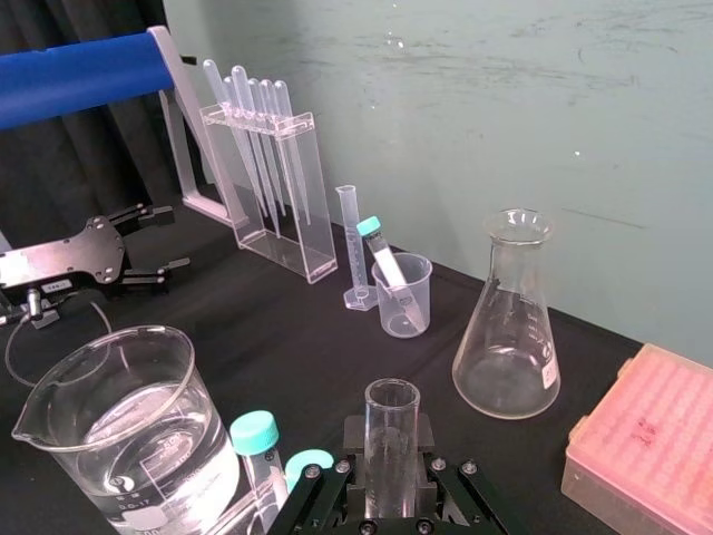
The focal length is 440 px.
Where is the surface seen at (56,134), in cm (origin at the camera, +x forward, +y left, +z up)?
(94.0, 66.0, 30.4)

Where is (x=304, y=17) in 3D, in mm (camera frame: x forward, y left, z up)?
(870, 112, 514)

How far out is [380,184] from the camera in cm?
94.1

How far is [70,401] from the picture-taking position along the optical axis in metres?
0.262

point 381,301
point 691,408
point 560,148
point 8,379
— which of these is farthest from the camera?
point 560,148

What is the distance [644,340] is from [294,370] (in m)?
0.557

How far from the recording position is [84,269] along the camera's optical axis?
0.378 meters

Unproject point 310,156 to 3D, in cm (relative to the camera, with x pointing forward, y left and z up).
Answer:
(46.5, 5.4, 12.5)

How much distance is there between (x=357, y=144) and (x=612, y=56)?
517mm

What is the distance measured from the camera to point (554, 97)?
1.951ft

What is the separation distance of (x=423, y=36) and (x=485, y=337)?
0.569 m

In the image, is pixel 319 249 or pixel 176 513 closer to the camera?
pixel 176 513

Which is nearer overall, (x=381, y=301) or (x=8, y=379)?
(x=381, y=301)

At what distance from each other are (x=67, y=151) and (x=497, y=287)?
103.5 cm

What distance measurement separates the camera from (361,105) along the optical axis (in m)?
0.870

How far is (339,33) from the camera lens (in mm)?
824

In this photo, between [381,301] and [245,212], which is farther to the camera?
[245,212]

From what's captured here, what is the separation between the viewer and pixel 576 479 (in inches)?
10.50

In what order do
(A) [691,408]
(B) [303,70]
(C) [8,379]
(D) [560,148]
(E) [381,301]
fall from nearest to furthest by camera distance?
(A) [691,408], (E) [381,301], (C) [8,379], (D) [560,148], (B) [303,70]

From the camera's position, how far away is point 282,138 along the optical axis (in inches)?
17.03

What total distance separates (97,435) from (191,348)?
78 mm

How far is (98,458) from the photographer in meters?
0.226

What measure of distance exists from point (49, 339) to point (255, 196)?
0.978ft
